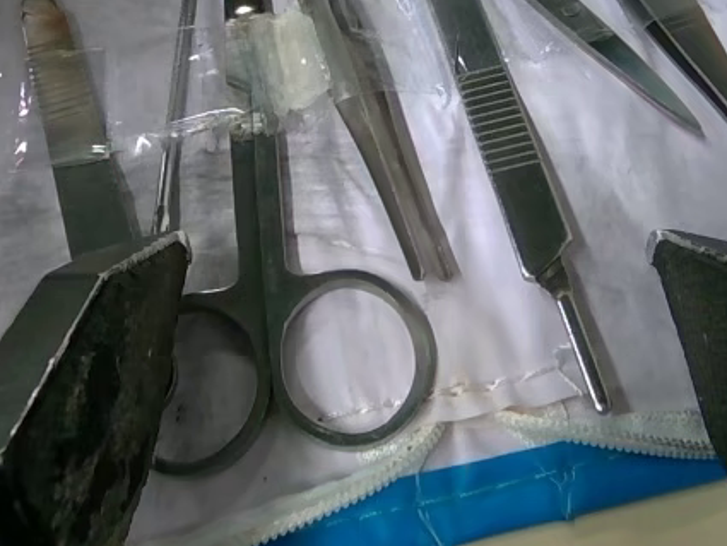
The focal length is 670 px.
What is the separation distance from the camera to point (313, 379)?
0.096 meters

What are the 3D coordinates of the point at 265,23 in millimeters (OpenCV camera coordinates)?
(-19, -50, 129)

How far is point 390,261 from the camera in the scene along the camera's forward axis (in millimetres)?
104

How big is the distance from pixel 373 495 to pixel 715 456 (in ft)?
0.142

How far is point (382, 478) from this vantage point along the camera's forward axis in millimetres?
89

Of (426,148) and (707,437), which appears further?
(426,148)

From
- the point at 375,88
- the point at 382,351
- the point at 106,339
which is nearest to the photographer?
the point at 106,339

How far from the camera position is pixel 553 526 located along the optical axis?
0.086 metres

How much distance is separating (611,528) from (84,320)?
6.6cm

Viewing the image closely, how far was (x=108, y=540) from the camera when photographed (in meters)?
0.071

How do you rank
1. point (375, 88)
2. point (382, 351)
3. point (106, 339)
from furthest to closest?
point (375, 88), point (382, 351), point (106, 339)

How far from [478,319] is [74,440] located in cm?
5.7

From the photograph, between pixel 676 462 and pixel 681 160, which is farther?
pixel 681 160

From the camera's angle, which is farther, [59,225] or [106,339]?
[59,225]

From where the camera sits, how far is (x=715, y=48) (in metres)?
0.119

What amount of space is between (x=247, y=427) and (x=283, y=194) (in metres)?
0.038

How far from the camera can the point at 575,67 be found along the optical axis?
12.0cm

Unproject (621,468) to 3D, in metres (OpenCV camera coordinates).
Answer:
(0.033, 0.024, 0.087)

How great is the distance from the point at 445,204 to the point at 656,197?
0.110 feet

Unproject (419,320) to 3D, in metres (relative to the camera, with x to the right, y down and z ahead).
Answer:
(0.008, 0.007, 0.099)

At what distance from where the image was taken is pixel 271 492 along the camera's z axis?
0.089m

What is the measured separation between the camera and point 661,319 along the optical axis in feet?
0.319
